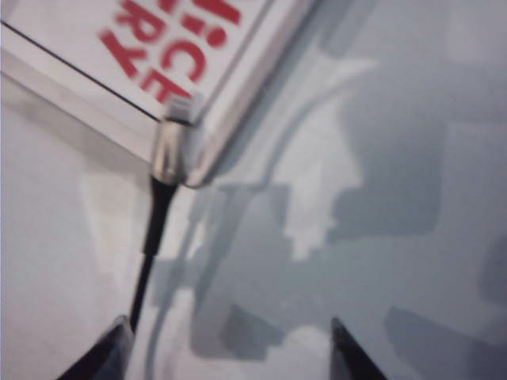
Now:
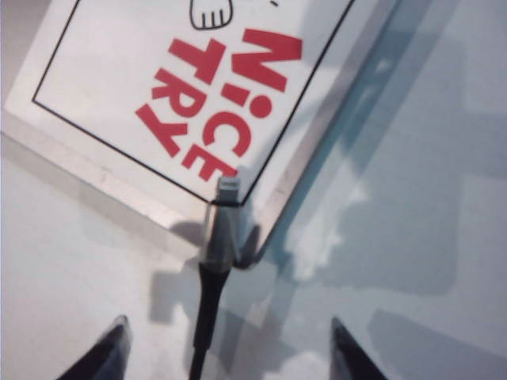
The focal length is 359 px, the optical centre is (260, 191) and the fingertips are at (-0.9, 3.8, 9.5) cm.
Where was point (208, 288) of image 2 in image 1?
[157, 199]
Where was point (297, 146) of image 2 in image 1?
[247, 76]
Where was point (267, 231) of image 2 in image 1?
[216, 152]
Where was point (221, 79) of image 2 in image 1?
[180, 9]
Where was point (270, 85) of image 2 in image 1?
[225, 16]
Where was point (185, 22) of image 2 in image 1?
out of view
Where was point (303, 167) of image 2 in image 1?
[252, 99]
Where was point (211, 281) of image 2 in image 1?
[160, 192]
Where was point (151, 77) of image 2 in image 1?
[115, 4]
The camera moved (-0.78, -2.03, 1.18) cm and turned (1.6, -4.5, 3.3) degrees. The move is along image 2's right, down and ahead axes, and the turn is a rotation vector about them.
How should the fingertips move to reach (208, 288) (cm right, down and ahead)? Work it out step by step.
In image 1: (157, 199)
Lens distortion: small
Corrected for the turn = (157, 199) rotated by (-1.6, 4.5, -3.3) degrees = (188, 214)
Disparity in y = 214 - 288 = -74 px
Pixels from centre = 214 - 191 = 23 px
Depth = (focal length * move down - pixels from centre * move ahead) / disparity = (359 * (-2.03) - 23 * 1.18) / (-74) = (-728.77 - 27.14) / (-74) = -755.91 / (-74) = 10.2 cm
Right of the camera = (x - centre x) * depth / focal length = (208 - 260) * 10.2 / 359 = -1.5 cm
Down from the camera = (y - centre y) * depth / focal length = (288 - 191) * 10.2 / 359 = 2.8 cm
From the fingertips = (right, down, depth) - fingertips = (-1.5, 2.8, 10.2) - (-0.9, 3.8, 9.5) = (-0.6, -1.0, 0.7) cm
Between the fingers? maybe
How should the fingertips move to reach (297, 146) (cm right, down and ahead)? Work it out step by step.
In image 1: (247, 76)
Lens distortion: small
Corrected for the turn = (247, 76) rotated by (-1.6, 4.5, -3.3) degrees = (269, 87)
Disparity in y = 87 - 146 = -59 px
Pixels from centre = 87 - 191 = -104 px
Depth = (focal length * move down - pixels from centre * move ahead) / disparity = (359 * (-2.03) - (-104) * 1.18) / (-59) = (-728.77 - (-122.72)) / (-59) = -606.05 / (-59) = 10.3 cm
Right of the camera = (x - centre x) * depth / focal length = (297 - 260) * 10.3 / 359 = 1.1 cm
Down from the camera = (y - centre y) * depth / focal length = (146 - 191) * 10.3 / 359 = -1.3 cm
From the fingertips = (right, down, depth) - fingertips = (1.1, -1.3, 10.3) - (-0.9, 3.8, 9.5) = (2.0, -5.1, 0.8) cm
Between the fingers? no
